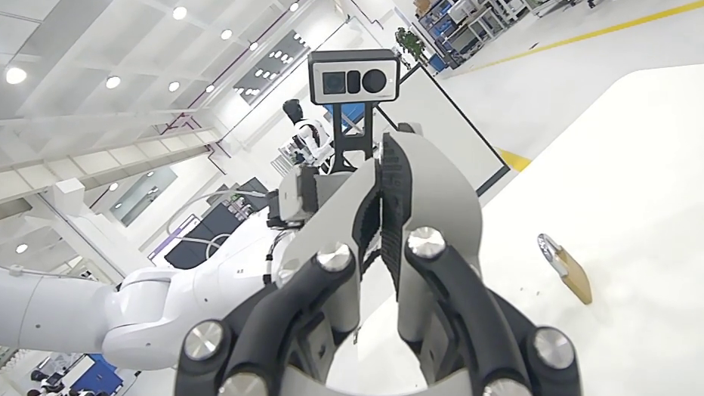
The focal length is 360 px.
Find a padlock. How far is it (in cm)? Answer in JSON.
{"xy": [564, 268], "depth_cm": 30.1}
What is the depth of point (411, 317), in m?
0.091
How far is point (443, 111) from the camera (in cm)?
220.5
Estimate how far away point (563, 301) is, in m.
0.318
